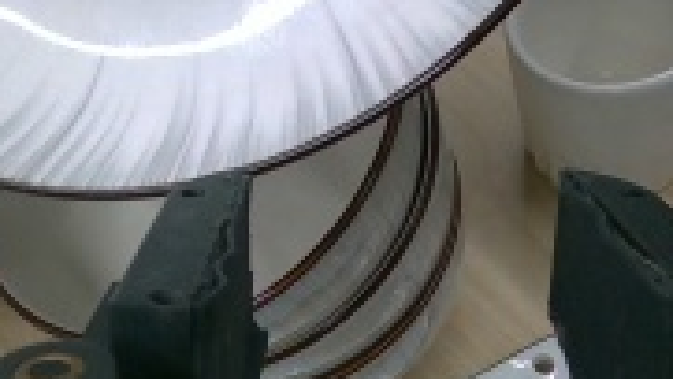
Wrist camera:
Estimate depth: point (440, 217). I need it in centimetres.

20.5

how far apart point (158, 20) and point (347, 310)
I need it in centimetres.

7.6

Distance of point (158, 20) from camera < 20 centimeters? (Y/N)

Y

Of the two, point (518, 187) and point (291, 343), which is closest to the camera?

point (291, 343)

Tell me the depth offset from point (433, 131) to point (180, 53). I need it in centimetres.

-4.5

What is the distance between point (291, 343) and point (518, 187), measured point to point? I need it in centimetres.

13.8

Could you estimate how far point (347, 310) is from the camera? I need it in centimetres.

18.4

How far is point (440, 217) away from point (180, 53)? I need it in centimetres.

8.4

